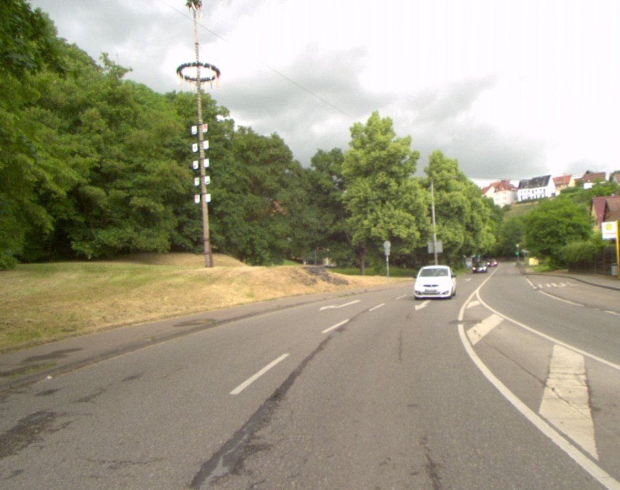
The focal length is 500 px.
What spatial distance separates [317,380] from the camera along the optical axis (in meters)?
7.48

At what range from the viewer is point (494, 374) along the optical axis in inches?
286

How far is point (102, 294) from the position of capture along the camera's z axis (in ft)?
63.8

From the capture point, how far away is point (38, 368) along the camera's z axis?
29.2 ft

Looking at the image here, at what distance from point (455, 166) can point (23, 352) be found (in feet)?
214

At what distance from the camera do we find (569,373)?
7.09 meters

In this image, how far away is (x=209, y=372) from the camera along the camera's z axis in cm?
846

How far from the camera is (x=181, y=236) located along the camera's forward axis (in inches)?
1800

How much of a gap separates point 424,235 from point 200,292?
28.1 metres

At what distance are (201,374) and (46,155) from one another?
19.9 metres

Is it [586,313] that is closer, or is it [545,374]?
[545,374]

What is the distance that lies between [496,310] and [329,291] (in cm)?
1370

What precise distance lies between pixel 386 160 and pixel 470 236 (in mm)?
27428

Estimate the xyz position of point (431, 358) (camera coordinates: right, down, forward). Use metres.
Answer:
(2.22, 2.06, 8.85)

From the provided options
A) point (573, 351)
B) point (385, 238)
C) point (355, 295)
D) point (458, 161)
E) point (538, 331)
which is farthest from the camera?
point (458, 161)

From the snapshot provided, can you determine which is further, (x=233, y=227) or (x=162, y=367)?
(x=233, y=227)

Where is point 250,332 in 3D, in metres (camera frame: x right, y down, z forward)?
(-1.54, 2.33, 13.35)

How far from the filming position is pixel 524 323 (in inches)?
514

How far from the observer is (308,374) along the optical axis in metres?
7.92

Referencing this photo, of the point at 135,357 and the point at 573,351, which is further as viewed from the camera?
the point at 135,357

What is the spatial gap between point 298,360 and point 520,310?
10271 mm

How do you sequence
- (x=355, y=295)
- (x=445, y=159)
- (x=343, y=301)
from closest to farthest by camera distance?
(x=343, y=301) → (x=355, y=295) → (x=445, y=159)

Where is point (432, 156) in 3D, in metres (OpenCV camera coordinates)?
(15.32, -10.77, 61.59)
